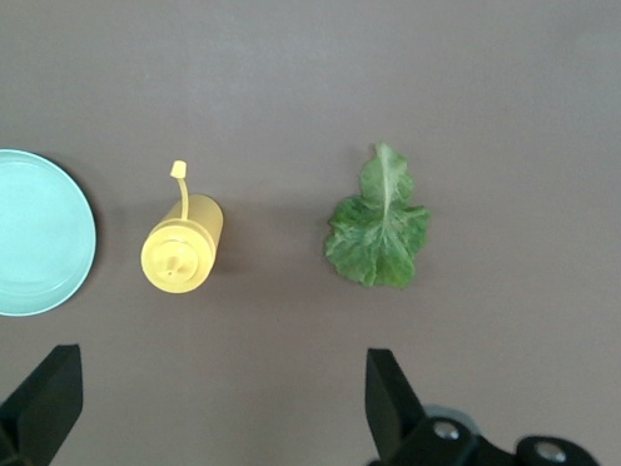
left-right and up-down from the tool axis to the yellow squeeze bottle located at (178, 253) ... left: 57 mm, down: 29 mm
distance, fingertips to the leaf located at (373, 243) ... 429 mm
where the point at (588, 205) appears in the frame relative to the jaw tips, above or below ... above
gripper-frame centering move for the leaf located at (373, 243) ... right: 147 mm, down: 57 mm
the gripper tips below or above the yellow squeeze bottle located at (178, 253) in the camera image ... below
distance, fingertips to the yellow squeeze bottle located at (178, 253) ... 258 mm
